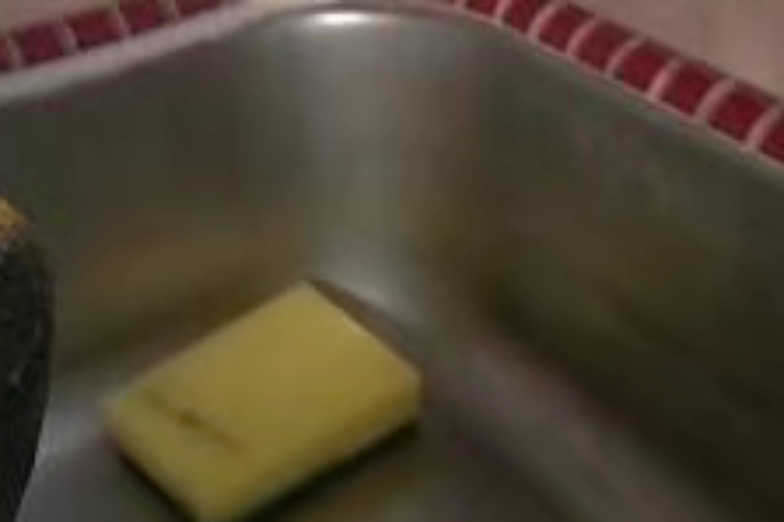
Quick question, how long is the yellow sponge at (292, 387) (cm)? Digits only.
Answer:
9.4
How far into the scene is the yellow sponge at (292, 387), counting from the camera (cm)? Digits only.
Answer:
50.3
